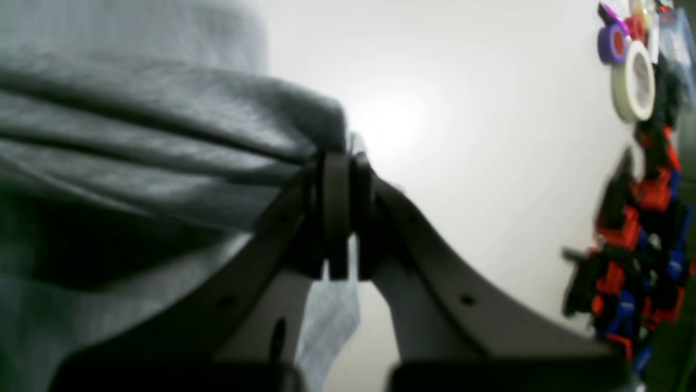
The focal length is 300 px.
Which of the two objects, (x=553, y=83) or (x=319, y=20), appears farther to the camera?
(x=553, y=83)

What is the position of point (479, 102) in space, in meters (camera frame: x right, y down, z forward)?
(0.140, -0.101, 0.317)

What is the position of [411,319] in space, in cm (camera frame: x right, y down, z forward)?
(1.5, 3.0, 7.2)

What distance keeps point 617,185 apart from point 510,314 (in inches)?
21.31

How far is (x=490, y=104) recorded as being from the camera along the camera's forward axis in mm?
326

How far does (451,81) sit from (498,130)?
0.288 ft

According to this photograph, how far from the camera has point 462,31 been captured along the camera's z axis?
0.30 m

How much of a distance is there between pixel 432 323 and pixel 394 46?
251 mm

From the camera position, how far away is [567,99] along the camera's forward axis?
0.41 m

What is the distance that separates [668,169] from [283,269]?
2.123ft

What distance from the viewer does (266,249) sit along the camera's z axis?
2.87 inches

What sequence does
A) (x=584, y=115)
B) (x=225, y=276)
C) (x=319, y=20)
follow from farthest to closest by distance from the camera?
(x=584, y=115)
(x=319, y=20)
(x=225, y=276)

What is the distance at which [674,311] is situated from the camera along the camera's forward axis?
45.3 cm

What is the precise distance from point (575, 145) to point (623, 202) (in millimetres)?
117

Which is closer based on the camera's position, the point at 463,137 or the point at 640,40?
the point at 463,137

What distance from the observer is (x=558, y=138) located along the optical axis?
0.40 metres

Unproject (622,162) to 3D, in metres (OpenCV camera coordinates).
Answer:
(0.462, -0.057, 0.496)

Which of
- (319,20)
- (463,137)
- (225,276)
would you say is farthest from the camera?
(463,137)

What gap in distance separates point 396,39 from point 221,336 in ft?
0.88

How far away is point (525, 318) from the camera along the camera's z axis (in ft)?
0.18

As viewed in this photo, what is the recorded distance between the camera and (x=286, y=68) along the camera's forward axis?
0.670ft

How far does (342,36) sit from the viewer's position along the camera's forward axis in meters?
0.23
